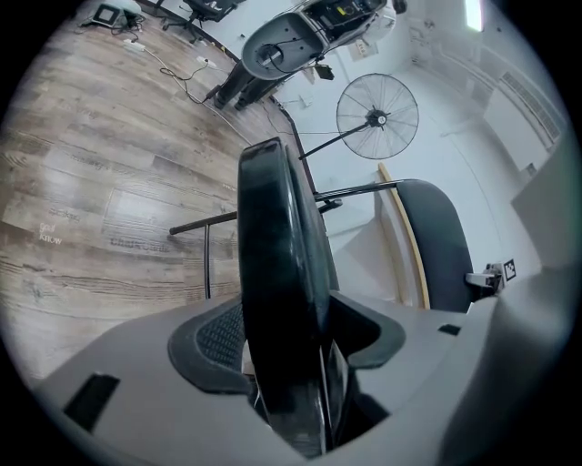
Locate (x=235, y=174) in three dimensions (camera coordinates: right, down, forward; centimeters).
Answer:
(-33.6, -34.7, 80.2)

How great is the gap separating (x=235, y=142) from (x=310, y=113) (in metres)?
2.451

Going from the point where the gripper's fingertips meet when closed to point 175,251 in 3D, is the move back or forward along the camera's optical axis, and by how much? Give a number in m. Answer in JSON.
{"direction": "forward", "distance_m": 0.305}

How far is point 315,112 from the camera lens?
89.67 inches

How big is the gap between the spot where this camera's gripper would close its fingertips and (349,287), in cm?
167.8

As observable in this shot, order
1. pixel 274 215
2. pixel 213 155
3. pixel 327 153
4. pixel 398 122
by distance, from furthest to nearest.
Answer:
pixel 327 153
pixel 398 122
pixel 213 155
pixel 274 215

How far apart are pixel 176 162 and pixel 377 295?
78.77 inches

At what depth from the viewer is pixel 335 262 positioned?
164.4 centimetres

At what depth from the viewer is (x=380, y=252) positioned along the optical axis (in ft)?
4.481

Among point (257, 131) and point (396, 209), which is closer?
point (396, 209)

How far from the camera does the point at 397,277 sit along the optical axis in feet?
3.750

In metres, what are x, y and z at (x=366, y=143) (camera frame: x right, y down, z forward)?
(0.754, -0.835, 1.100)

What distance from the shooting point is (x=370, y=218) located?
1495mm

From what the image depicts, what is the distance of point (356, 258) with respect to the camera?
4.952ft

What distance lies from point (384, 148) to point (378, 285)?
144.2cm

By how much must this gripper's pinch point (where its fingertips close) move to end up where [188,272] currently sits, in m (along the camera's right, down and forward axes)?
(-0.382, 0.108, 0.322)

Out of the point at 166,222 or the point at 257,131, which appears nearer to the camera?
the point at 166,222

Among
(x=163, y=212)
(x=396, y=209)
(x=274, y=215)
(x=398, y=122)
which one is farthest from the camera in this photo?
(x=398, y=122)

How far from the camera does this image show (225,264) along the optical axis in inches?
22.72

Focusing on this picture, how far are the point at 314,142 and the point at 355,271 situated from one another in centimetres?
217.7

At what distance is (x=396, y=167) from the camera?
1.402m

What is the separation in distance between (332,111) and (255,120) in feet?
5.867

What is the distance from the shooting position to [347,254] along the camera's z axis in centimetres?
158.0

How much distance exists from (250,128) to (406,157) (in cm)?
189.9

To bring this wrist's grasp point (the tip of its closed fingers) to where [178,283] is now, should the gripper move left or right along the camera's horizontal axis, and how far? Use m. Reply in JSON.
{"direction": "left", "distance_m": 0.398}

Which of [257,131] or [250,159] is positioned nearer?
[250,159]

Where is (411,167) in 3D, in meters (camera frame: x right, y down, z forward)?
(1.532, -0.770, 1.297)
